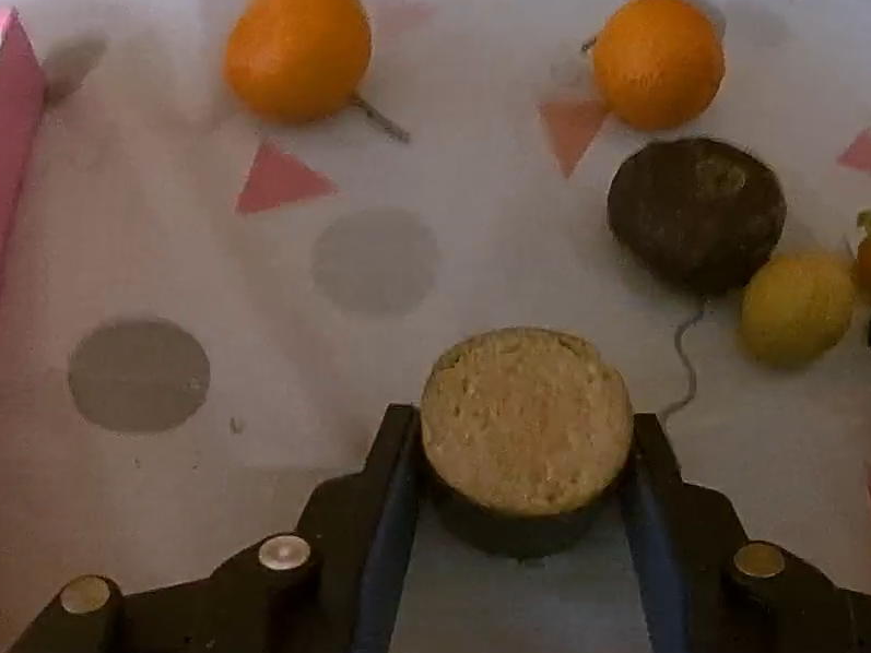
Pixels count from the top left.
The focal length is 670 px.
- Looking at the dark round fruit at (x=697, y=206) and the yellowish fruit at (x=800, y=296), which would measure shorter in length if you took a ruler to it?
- The yellowish fruit
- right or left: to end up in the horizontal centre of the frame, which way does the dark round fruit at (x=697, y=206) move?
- Left
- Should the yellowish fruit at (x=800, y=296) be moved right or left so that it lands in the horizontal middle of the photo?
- Left
